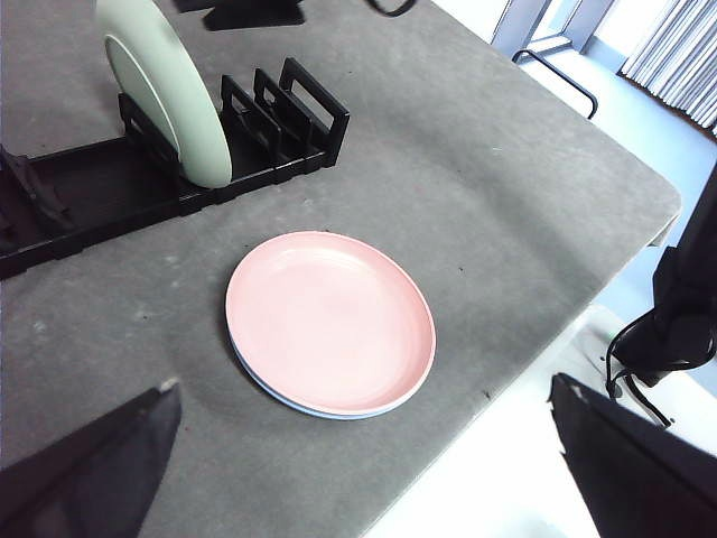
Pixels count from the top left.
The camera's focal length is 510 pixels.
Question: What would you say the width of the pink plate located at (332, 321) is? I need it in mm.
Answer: Approximately 200 mm.

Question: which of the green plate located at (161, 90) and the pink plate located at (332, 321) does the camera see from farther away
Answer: The pink plate.

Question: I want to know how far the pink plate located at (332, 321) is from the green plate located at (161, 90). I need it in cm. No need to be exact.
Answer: Approximately 25 cm.

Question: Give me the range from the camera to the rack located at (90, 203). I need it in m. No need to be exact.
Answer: Approximately 0.50 m.

